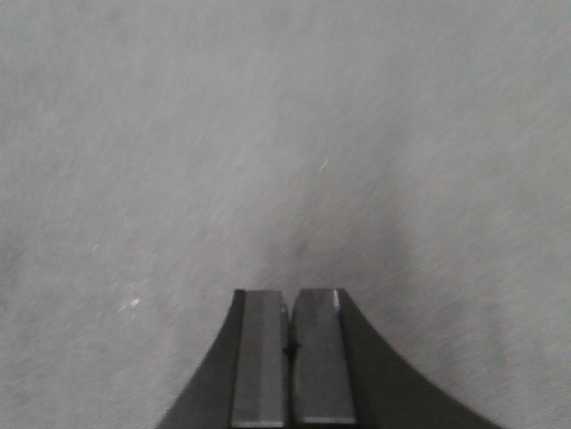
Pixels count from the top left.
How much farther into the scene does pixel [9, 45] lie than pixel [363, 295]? 90 mm.
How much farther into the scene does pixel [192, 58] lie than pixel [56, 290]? 63 mm.
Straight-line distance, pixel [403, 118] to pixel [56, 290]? 245 mm.
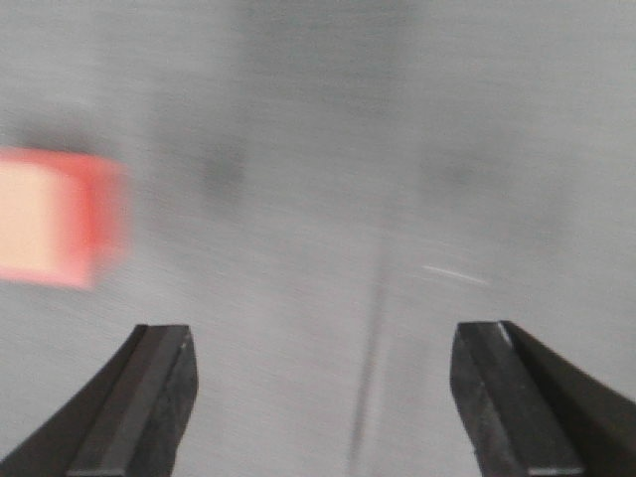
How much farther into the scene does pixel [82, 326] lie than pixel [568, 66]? 31 mm.
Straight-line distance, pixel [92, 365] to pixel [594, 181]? 197 mm.
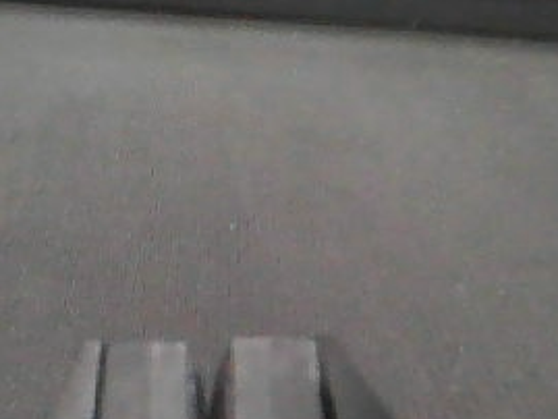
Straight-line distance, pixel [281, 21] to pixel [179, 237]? 433 mm.
